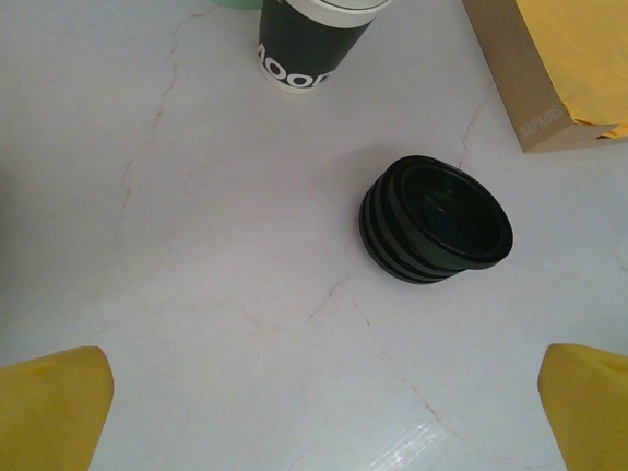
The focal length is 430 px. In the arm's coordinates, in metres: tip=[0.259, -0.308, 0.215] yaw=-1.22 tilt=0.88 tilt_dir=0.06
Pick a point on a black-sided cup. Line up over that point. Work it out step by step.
Black-sided cup: pixel (308, 33)
Spot straight below the gripper: (219, 377)
Gap right in the image ≈ 0.031 m
Gap up in the image ≈ 0.206 m
Image right, in the arm's axes = (cos(yaw), sin(yaw)) = (cos(-1.22), sin(-1.22)) = (0.344, -0.939)
Image up, in the arm's axes = (-sin(yaw), cos(yaw)) = (0.939, 0.344)
Move = gap right * image right + gap up * image up = 0.031 * (0.344, -0.939) + 0.206 * (0.939, 0.344) = (0.204, 0.042) m
New position = tip + move = (0.259, -0.308) + (0.204, 0.042) = (0.463, -0.266) m
Length of the move = sqrt(0.204^2 + 0.042^2) = 0.208 m
Lined up before the move (within 0.02 m)? 0.208 >= 0.02, so no
